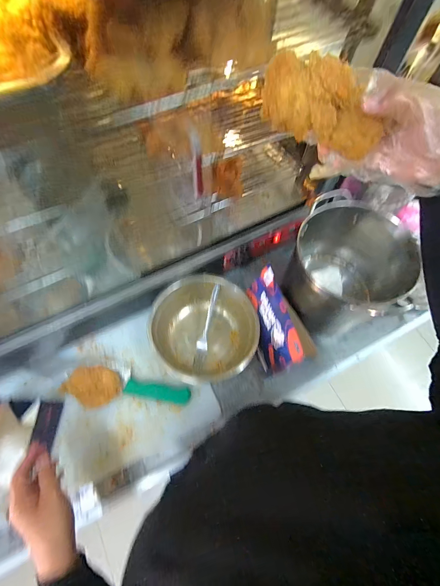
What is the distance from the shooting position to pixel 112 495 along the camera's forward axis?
48.4 centimetres

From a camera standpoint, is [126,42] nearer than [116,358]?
Yes

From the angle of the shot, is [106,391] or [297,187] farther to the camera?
[297,187]

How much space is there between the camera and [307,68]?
0.780ft

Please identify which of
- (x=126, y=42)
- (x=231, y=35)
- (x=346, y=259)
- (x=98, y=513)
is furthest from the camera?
(x=346, y=259)

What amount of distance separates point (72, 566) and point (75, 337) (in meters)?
0.380

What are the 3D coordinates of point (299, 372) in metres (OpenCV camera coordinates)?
(0.165, 0.165, 0.574)

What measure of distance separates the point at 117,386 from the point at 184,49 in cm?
52.2

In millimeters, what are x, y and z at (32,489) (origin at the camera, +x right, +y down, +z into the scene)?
(-247, 261, 365)

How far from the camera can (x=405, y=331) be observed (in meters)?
0.556

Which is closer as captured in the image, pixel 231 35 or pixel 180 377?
pixel 231 35

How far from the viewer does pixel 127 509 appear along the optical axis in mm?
473

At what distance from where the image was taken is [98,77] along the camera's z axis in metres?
0.271

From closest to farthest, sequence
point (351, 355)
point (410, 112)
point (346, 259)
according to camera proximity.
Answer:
point (410, 112) < point (351, 355) < point (346, 259)

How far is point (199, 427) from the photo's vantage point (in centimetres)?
53.2

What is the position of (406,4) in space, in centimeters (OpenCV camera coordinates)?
(21.5, -33.3, 31.8)

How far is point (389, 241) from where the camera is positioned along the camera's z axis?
0.536 meters

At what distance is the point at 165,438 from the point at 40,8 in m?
0.613

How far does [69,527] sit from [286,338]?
39.8 centimetres

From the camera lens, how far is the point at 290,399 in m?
0.555

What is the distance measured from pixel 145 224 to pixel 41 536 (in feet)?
1.795

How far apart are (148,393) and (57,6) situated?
1.808 ft

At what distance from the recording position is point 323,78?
23.8cm
